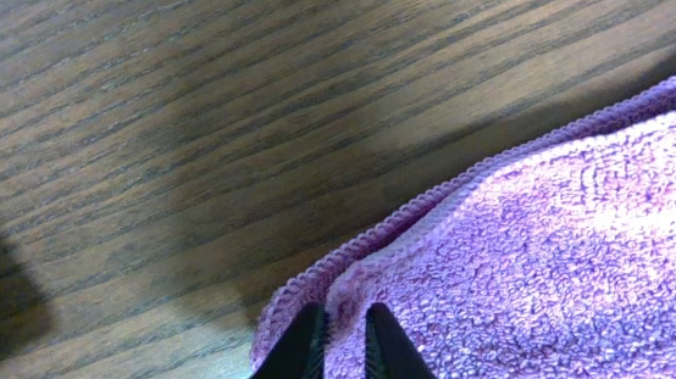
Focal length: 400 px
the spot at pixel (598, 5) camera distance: 115mm
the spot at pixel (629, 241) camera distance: 111mm
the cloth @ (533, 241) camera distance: 111mm
